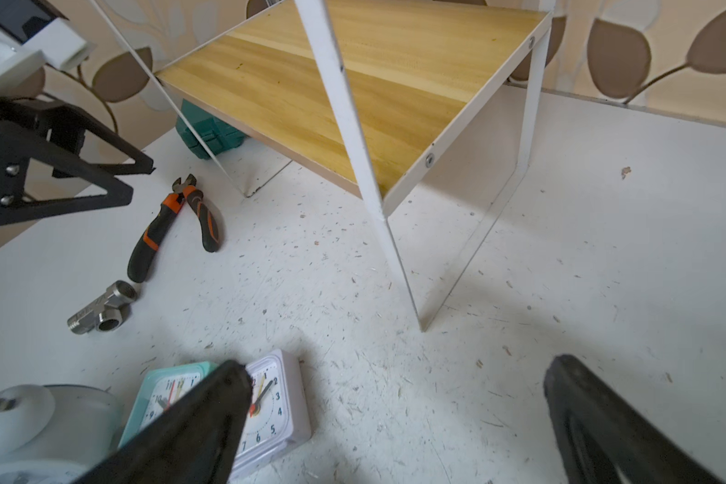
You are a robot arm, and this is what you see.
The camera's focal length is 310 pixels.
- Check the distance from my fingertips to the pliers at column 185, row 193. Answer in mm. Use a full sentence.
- The distance from the fingertips to the pliers at column 185, row 193 is 421 mm.
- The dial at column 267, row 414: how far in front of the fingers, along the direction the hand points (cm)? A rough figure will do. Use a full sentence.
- Projected onto the approach axis, the distance from the fingertips to the dial at column 267, row 414 comes to 7 cm.
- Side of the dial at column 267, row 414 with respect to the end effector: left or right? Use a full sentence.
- Measured against the claw, the dial at column 267, row 414 lies left.
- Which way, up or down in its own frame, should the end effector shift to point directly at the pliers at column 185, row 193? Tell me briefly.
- Go down.
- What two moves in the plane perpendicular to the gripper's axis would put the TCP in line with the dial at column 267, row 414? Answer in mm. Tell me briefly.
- Move the gripper 94 mm left and 143 mm down.
